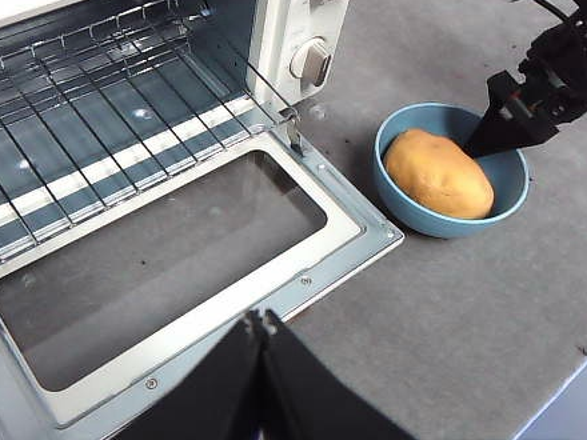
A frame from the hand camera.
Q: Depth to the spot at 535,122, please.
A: 448 millimetres
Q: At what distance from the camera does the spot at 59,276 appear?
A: 434 millimetres
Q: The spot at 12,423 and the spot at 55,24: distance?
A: 340 millimetres
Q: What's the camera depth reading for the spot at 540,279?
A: 499 millimetres
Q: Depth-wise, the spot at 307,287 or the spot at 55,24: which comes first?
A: the spot at 307,287
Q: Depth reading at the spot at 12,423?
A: 333 millimetres
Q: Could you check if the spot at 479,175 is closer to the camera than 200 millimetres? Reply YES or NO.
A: NO
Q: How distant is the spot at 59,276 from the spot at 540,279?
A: 373 millimetres
